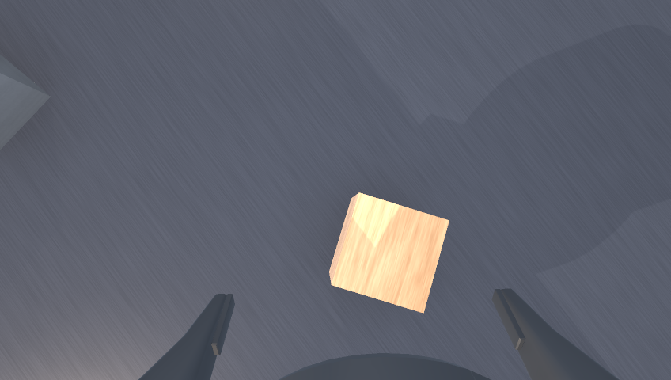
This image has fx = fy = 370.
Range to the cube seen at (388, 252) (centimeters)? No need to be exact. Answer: About 15 centimeters.
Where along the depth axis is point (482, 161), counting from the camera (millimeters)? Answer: About 198 millimeters.
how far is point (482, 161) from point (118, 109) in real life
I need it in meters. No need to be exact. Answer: About 0.20 meters.
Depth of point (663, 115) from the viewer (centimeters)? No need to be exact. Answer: About 20 centimeters.
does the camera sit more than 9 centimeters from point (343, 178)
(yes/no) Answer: Yes.
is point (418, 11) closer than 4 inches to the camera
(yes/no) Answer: No.
